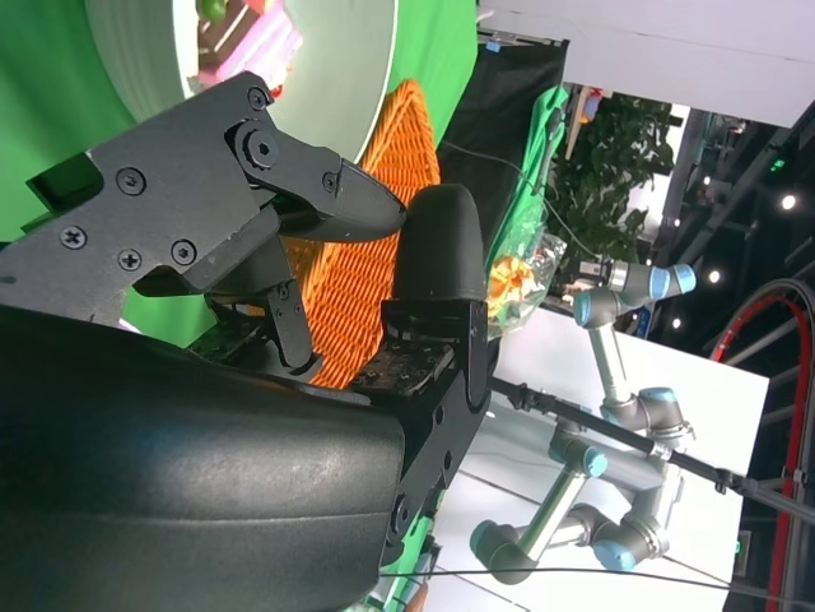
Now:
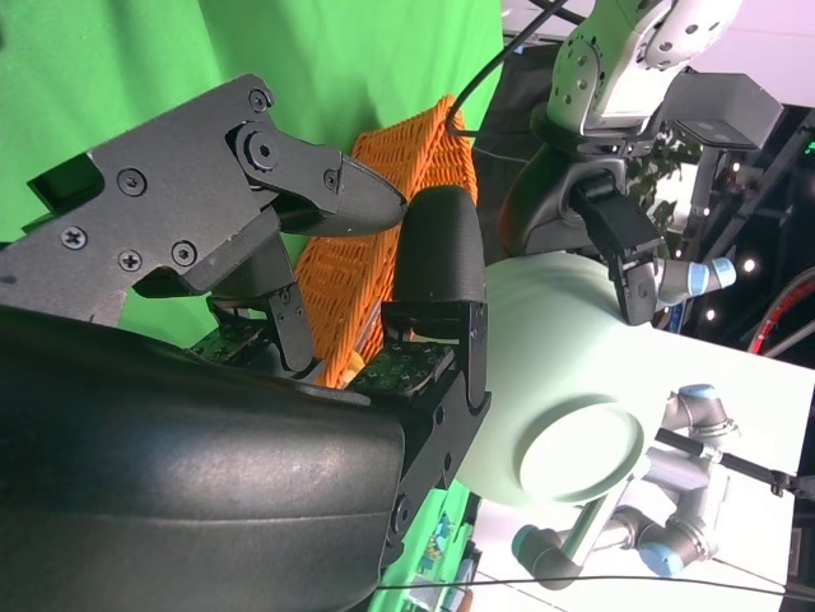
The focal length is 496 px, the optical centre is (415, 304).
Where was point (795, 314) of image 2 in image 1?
[755, 325]
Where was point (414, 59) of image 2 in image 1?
hidden
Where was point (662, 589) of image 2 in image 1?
[613, 582]
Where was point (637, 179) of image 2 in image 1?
[611, 186]
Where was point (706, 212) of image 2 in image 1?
[676, 223]
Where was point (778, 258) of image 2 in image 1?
[742, 270]
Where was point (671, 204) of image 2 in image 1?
[643, 213]
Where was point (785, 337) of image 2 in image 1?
[744, 347]
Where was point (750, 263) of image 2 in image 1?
[715, 274]
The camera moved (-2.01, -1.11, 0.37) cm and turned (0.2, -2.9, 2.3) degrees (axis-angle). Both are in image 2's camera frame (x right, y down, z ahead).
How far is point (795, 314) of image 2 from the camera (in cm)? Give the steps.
Same point in image 1: (755, 325)
Lens distortion: small
With the camera's turn undone = (755, 325) rotated by (-0.2, 2.9, -2.3) degrees = (794, 313)
Parallax in x = 794 - 795 = -1 px, too small to triangulate
Depth ~ 560.2 cm
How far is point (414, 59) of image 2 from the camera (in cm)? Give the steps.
Same point in image 1: hidden, so can't triangulate
Depth ~ 51.2 cm
